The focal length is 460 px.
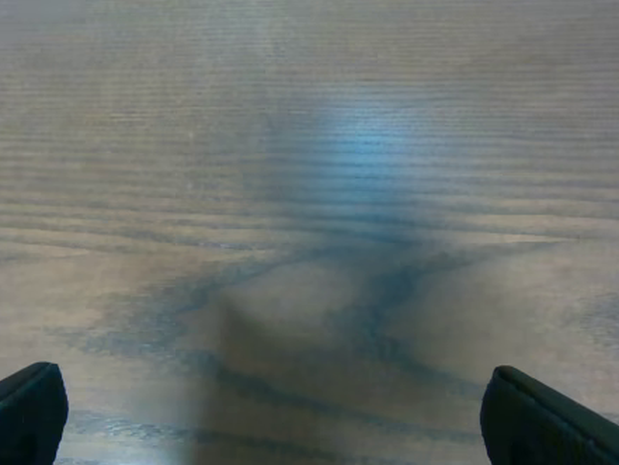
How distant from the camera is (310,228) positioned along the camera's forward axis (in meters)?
0.21

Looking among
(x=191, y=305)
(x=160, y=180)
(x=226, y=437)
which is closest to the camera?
(x=226, y=437)

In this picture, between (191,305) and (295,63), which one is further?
(295,63)

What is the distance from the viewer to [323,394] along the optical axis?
0.19 metres

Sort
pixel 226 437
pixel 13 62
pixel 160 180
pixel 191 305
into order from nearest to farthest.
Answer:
1. pixel 226 437
2. pixel 191 305
3. pixel 160 180
4. pixel 13 62

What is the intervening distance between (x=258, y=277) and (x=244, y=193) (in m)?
0.04

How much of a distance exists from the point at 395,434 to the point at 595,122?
0.610ft

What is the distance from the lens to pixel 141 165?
226mm

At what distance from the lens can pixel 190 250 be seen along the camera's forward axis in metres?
0.21

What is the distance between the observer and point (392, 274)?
207mm

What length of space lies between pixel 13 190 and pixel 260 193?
0.414ft

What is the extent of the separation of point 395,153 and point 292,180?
0.176ft

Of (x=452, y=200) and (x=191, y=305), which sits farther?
(x=452, y=200)

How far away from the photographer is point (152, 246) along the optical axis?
8.21 inches

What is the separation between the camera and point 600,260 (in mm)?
214

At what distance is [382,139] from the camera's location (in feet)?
0.77

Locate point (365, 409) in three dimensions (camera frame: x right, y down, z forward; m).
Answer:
(0.022, 0.070, 0.185)

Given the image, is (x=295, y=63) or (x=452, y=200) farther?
(x=295, y=63)

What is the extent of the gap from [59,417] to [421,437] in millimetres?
137

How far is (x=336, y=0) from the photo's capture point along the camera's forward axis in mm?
275

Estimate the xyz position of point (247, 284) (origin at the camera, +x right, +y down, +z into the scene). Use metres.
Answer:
(-0.028, 0.023, 0.203)

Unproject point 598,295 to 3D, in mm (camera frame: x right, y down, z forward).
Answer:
(124, 27, 207)

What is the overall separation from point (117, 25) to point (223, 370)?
21.3 centimetres
